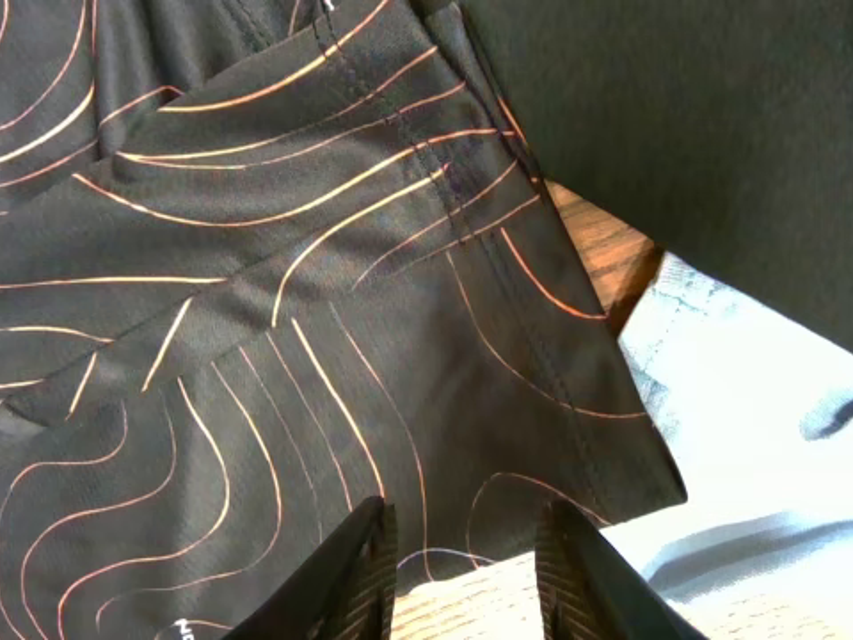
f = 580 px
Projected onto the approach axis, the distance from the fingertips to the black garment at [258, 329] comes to 6.5 centimetres.
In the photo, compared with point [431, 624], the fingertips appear higher.
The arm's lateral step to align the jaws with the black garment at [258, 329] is 5.4 centimetres to the left.
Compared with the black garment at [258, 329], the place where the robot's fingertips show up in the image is lower.
